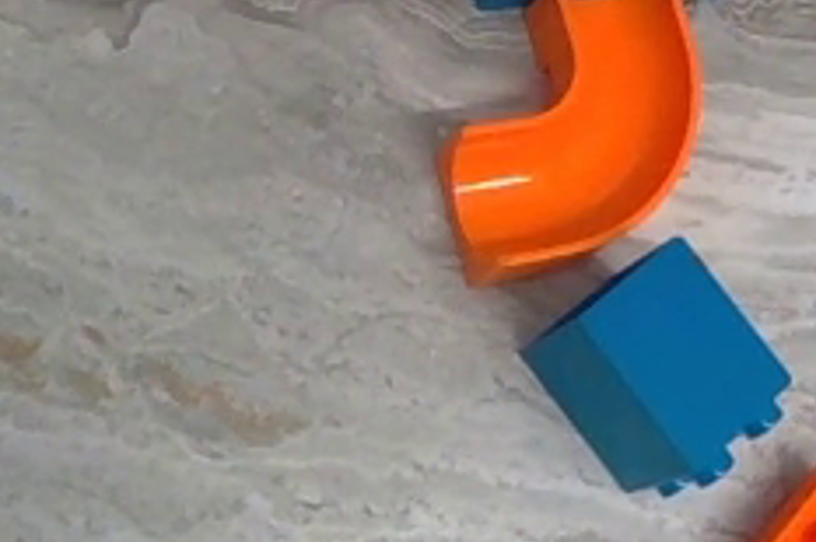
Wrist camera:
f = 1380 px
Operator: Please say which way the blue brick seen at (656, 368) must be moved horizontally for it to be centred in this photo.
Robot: Left.
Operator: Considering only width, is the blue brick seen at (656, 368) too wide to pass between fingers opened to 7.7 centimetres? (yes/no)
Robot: No.
